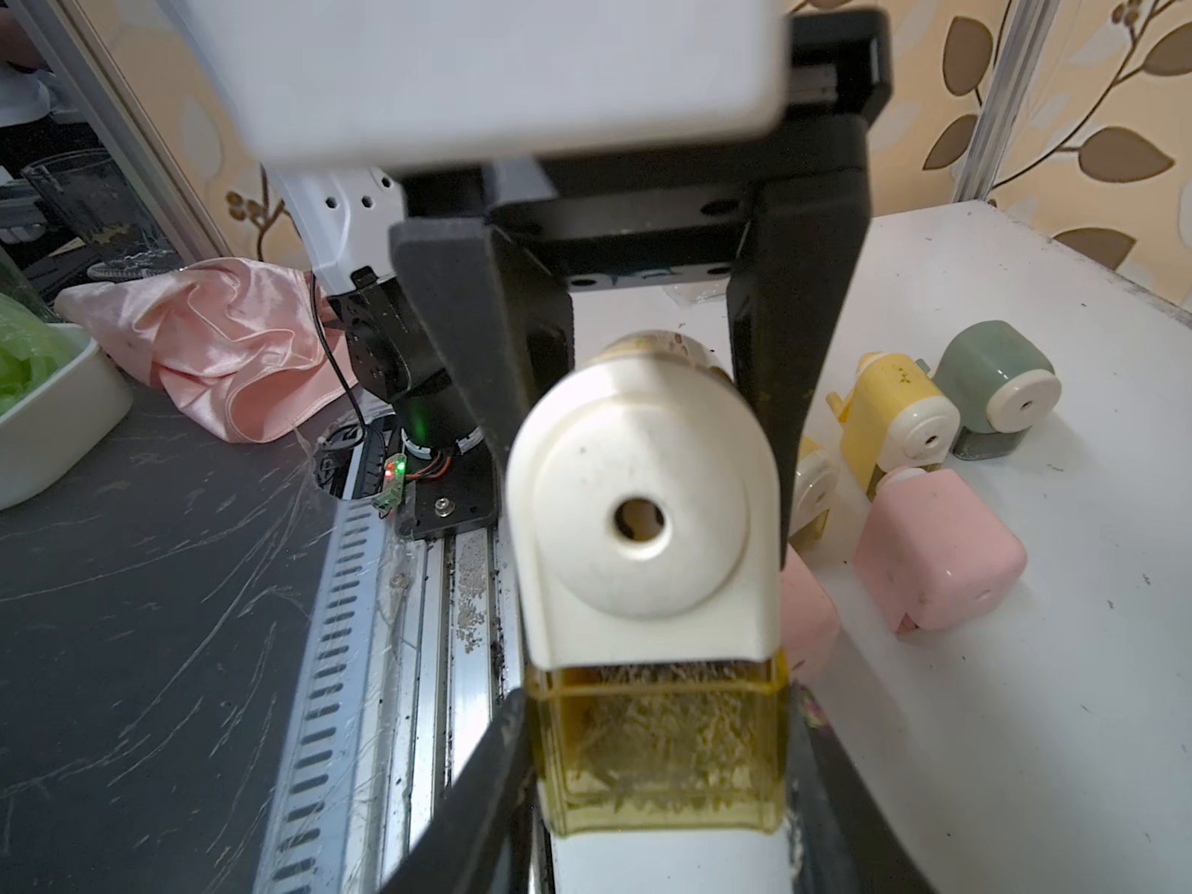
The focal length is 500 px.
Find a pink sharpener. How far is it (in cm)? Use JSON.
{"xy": [942, 560], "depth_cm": 25.2}
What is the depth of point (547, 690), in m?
0.094
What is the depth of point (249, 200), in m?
0.563
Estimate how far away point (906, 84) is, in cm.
65.2
